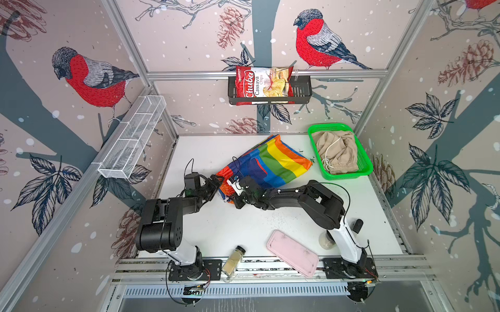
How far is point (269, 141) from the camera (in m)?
1.142
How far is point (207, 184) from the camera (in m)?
0.872
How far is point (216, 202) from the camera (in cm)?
93.9
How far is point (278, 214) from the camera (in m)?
0.895
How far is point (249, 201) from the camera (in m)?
0.818
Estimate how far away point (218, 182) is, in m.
0.872
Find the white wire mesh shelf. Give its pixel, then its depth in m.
(119, 162), 0.714 m
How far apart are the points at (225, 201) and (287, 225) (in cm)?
31.2
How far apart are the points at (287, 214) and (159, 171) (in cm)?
76.9
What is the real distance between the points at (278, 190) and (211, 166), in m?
0.524
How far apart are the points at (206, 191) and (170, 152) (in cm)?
54.3
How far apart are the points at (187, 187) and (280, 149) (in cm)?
59.7
